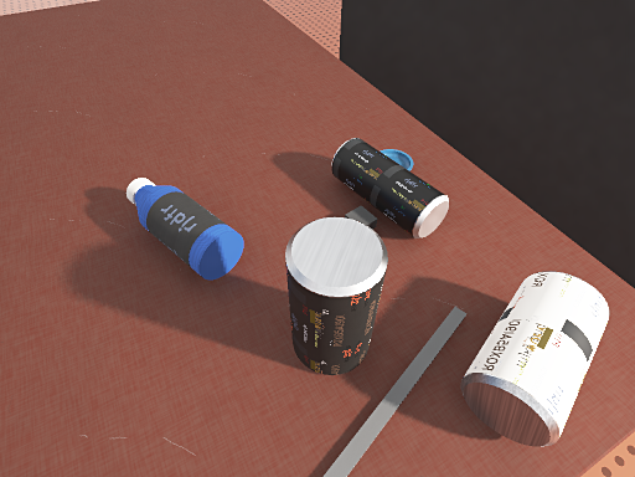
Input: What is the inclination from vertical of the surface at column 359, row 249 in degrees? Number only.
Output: 90
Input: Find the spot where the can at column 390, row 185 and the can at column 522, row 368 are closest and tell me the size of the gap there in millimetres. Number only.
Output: 101
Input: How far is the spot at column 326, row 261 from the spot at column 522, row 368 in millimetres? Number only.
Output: 148
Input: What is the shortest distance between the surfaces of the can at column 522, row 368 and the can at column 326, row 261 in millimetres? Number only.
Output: 72
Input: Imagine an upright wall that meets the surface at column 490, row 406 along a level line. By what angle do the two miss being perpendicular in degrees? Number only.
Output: 90
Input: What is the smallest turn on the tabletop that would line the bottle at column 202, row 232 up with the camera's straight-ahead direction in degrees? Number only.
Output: 49
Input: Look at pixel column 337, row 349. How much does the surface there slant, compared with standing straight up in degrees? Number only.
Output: 0
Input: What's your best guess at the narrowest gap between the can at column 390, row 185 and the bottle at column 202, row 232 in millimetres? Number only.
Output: 139
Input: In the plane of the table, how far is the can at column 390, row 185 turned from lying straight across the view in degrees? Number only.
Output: 51
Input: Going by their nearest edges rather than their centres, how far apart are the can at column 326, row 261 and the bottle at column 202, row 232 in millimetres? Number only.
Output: 90
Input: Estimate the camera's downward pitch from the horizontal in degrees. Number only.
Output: 48
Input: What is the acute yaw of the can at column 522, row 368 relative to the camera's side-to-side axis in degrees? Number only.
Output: 49
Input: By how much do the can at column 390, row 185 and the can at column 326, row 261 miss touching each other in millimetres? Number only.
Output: 103
